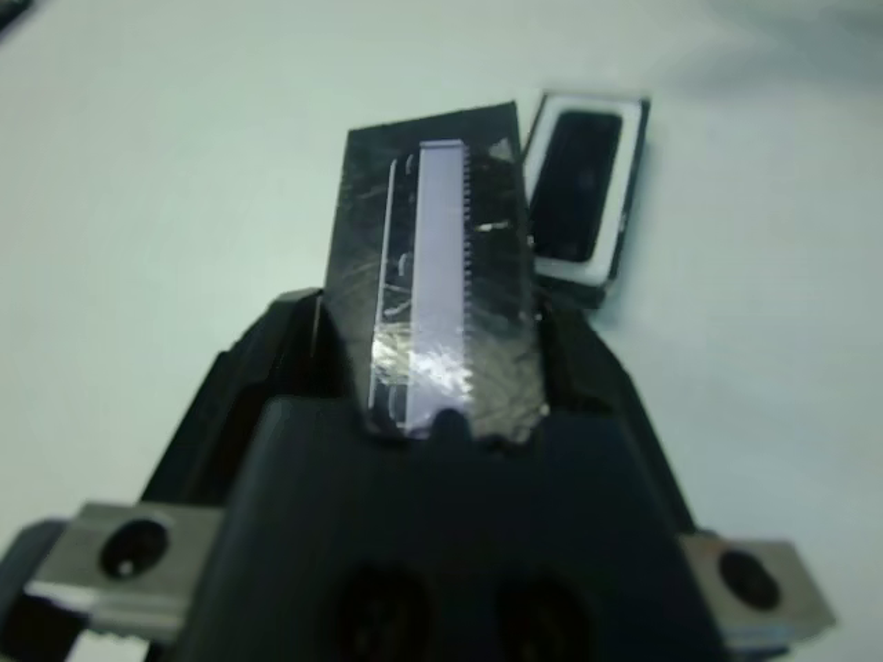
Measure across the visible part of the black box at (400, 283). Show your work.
Actual size ≈ 5.1 cm
Edge pixels: (325, 290), (531, 271)
Size in pixels = √((531 - 325)² + (290 - 271)²) = 207 px
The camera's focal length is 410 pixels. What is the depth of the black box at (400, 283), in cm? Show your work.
Distance from the camera = focal length × actual size / size in pixels = 410 × 5.1 / 207 = 10.1 cm
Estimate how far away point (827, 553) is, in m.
0.122
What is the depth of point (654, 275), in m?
0.169
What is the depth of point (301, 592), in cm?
3.9
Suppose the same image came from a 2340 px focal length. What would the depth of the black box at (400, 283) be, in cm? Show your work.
Distance from the camera = focal length × actual size / size in pixels = 2340 × 5.1 / 207 = 57.7 cm
